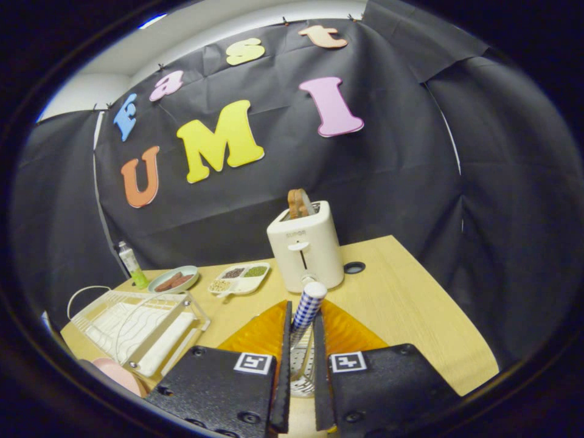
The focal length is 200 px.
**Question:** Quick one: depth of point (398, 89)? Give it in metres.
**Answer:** 0.503

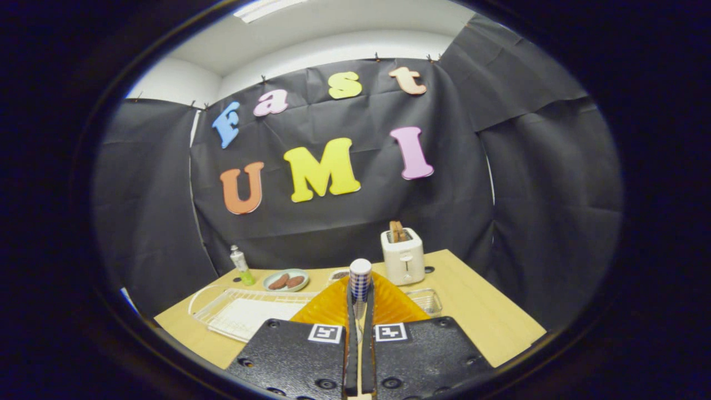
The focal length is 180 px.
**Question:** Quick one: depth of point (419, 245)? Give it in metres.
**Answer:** 0.510

